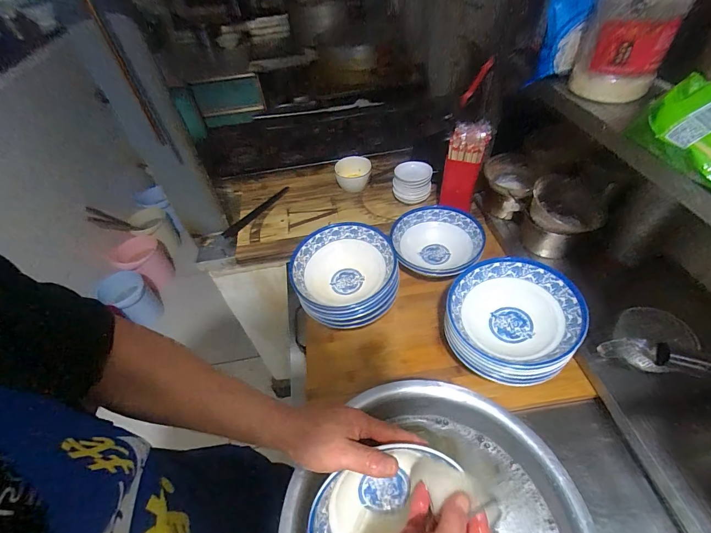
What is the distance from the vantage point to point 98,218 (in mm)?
1800

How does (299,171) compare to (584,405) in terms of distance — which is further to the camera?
(299,171)

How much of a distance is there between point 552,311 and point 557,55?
412mm

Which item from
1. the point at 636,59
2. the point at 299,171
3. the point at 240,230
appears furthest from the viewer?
the point at 299,171

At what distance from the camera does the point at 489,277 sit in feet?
1.967

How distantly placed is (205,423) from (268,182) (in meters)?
0.748

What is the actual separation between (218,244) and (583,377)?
2.772 feet

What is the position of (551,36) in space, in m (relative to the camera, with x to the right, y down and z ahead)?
(0.313, -0.368, 0.539)

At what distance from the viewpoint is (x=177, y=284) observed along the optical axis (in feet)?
6.764

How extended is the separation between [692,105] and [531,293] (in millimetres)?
310

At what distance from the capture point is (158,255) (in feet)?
6.582

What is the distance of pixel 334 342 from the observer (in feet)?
2.155

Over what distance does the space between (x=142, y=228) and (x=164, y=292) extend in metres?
0.391

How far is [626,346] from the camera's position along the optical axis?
0.529 meters

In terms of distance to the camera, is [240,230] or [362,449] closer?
[362,449]

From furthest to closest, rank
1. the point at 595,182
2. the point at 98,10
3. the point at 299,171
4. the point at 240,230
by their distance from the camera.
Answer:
the point at 299,171 > the point at 240,230 > the point at 595,182 > the point at 98,10

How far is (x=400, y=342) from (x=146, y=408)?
422 mm

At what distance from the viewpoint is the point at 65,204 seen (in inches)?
69.11

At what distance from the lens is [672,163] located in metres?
0.362

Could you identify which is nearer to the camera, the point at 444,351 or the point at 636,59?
the point at 636,59

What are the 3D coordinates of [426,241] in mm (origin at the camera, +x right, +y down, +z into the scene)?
(165, -59, 784)

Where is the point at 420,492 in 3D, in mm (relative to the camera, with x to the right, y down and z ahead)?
(75, 259, 387)

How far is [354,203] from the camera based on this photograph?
2.980 feet
